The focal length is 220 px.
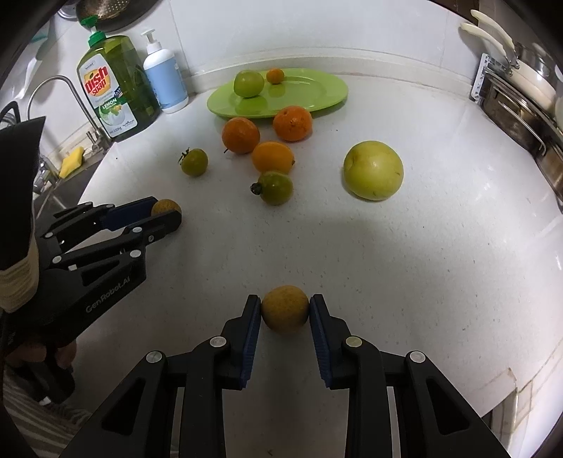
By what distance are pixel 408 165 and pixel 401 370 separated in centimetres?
20.6

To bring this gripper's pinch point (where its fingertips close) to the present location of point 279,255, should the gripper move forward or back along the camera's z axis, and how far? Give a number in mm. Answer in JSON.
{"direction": "forward", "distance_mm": 28}

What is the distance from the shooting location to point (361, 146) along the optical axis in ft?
0.492

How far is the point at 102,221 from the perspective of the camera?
0.125 m

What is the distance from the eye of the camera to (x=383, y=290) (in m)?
0.137

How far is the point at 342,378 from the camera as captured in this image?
0.064m

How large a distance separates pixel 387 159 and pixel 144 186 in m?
0.259

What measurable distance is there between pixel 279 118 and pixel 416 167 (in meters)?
0.156

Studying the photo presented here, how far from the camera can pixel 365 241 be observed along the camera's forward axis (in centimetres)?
15.7

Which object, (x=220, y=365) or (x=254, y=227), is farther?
(x=254, y=227)

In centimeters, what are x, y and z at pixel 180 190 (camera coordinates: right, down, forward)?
(-10.9, -5.4, 20.5)

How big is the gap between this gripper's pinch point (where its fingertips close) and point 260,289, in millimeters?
25

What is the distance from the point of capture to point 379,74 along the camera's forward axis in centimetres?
33.8

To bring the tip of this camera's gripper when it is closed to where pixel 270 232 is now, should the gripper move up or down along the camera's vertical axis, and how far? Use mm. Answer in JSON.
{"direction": "up", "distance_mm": 44}

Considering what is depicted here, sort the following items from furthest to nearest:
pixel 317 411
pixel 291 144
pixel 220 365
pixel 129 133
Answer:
pixel 129 133
pixel 291 144
pixel 317 411
pixel 220 365

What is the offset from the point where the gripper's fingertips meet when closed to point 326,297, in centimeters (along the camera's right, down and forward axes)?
(2.7, 0.0, 1.0)

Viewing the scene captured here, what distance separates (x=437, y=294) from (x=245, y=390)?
0.497 ft

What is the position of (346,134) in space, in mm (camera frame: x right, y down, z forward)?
(73, -127, 226)

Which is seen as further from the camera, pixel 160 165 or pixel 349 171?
pixel 160 165

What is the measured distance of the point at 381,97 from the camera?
28.5 centimetres

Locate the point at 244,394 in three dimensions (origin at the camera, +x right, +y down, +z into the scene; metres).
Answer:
(-0.026, 0.097, 0.112)

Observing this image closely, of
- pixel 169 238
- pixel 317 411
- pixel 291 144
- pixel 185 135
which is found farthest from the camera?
pixel 185 135

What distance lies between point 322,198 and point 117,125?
15.79 inches

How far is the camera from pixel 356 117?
24.6cm

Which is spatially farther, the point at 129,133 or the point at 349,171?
the point at 129,133

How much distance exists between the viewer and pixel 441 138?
22.2 cm

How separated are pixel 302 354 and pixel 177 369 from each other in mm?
82
